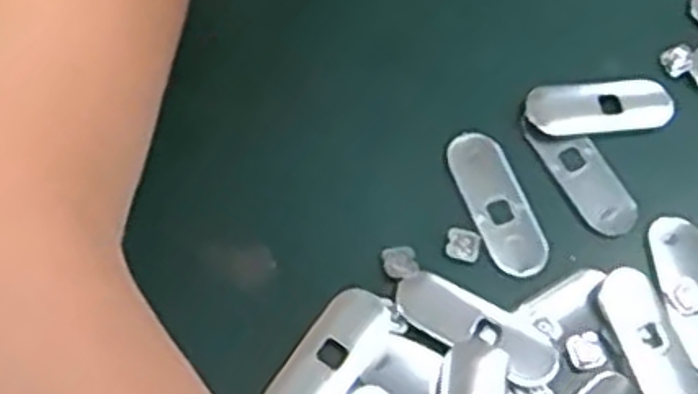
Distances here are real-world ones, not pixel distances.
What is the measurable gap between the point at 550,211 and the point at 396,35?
0.269 ft

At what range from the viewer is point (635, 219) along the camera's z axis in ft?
1.037

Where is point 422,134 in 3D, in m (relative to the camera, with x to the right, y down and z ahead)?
(0.024, -0.021, 0.322)

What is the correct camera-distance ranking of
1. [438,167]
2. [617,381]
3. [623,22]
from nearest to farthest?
[617,381], [438,167], [623,22]

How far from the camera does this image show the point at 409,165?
0.316 m

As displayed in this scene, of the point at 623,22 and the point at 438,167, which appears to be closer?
the point at 438,167

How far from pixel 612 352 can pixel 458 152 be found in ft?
0.257

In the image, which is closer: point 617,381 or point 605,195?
point 617,381

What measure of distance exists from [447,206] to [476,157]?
0.021 m

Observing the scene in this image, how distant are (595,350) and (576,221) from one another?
1.70 inches

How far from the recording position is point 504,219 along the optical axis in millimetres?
311

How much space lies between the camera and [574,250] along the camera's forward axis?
0.308m

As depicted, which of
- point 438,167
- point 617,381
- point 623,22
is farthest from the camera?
point 623,22

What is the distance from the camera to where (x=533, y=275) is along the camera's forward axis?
30.3cm

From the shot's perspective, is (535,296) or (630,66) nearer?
(535,296)

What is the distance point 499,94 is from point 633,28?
0.060m

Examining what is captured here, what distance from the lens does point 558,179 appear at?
32.1 cm

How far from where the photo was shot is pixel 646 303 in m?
0.301

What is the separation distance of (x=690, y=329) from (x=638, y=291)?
0.019m

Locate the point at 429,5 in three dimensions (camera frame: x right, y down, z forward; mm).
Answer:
(29, -69, 348)

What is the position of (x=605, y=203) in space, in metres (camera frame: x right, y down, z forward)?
(0.083, 0.002, 0.317)

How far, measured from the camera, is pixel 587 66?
34.2cm

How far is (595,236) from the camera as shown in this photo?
312 millimetres
